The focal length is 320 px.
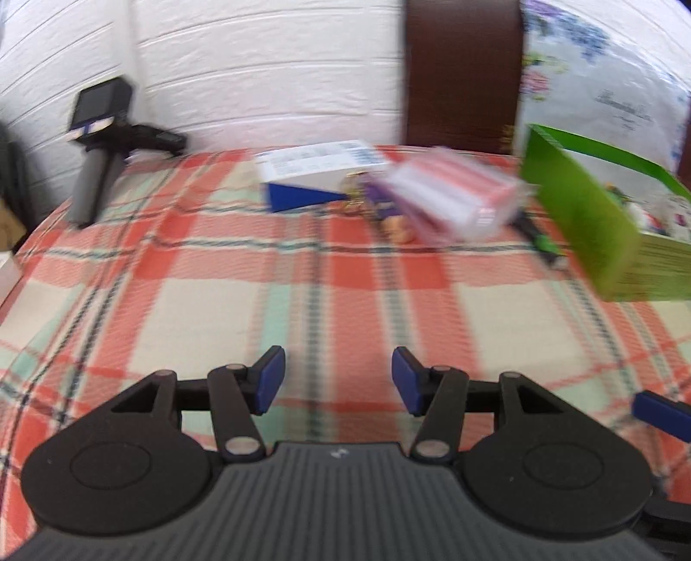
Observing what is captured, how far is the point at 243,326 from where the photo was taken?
180 millimetres

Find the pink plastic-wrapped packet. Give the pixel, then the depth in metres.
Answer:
(458,199), 0.228 metres

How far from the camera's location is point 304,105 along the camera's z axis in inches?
15.25

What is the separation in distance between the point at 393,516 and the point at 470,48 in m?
0.455

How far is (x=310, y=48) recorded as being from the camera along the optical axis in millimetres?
333

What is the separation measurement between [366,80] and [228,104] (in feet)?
0.622

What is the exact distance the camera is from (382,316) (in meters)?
0.186

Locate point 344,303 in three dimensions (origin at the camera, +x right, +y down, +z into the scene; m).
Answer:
(0.005, 0.015, 0.194)

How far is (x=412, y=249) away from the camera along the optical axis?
9.04 inches

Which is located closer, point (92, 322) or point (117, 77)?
point (92, 322)

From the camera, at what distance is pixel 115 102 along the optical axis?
10.16 inches

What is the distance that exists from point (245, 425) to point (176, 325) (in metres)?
0.135

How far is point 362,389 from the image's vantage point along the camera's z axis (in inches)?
6.00

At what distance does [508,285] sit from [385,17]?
0.353 m

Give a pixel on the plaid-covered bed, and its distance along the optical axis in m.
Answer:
[337, 302], 0.194 m

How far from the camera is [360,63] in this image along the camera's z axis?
0.348 m

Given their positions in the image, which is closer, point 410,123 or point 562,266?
point 562,266

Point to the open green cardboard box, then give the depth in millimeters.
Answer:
[600, 216], 182 millimeters

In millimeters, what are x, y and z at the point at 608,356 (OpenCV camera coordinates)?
(175, 50, 148)

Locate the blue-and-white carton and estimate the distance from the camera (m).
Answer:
(315, 173), 0.258 m

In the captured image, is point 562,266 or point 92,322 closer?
point 92,322
